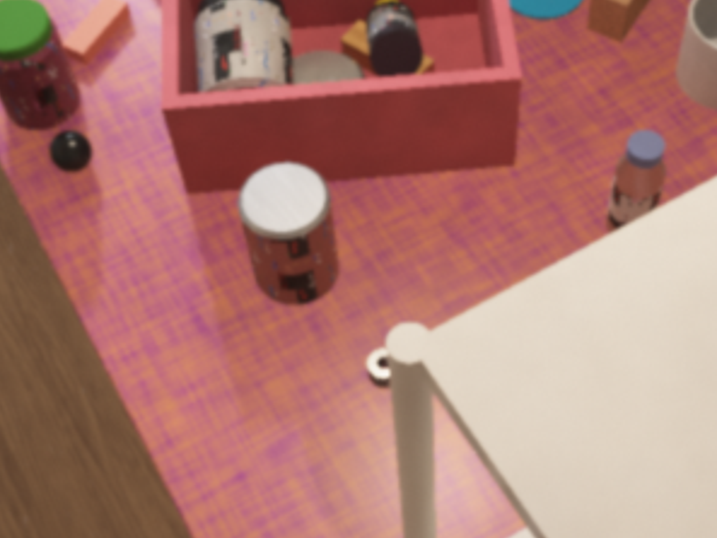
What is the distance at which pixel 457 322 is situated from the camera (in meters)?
0.461

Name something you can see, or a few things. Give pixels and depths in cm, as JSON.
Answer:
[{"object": "jar", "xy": [27, 63], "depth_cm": 115.5}, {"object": "can", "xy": [290, 232], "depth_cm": 102.1}, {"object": "block", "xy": [97, 30], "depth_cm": 127.5}]

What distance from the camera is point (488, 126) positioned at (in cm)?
113.0

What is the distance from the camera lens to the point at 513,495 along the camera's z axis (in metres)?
0.428

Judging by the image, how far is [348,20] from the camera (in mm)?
1276

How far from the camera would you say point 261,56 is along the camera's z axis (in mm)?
1123

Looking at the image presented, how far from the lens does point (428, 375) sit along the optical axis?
455 millimetres

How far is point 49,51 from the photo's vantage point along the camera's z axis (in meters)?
1.163
